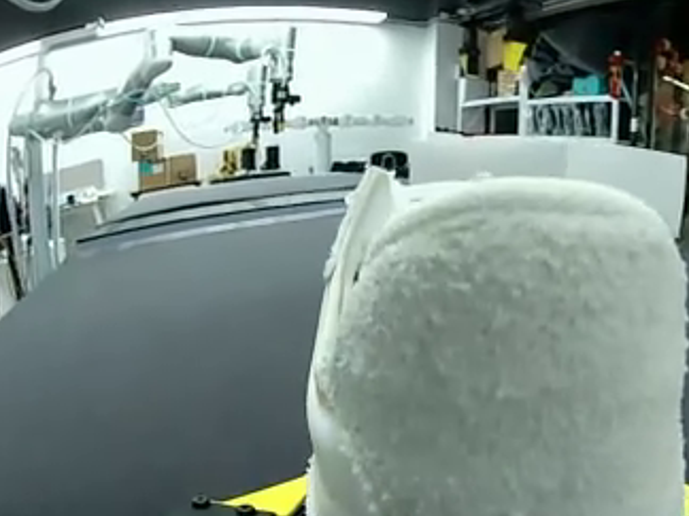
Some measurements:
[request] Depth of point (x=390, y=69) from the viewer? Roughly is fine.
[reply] Estimated at 467cm.
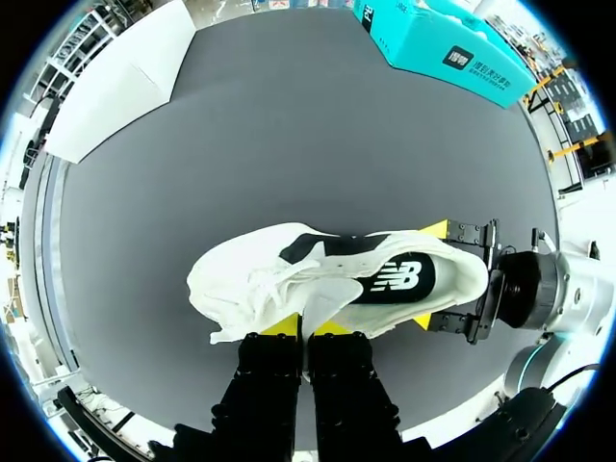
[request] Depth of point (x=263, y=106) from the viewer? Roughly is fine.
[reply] Estimated at 24cm.
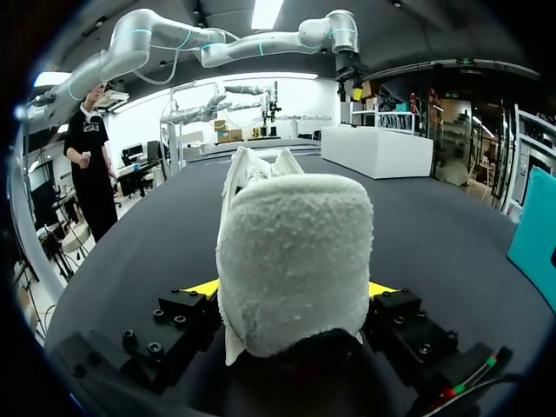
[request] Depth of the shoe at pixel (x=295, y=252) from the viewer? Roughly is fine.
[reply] Estimated at 6cm.
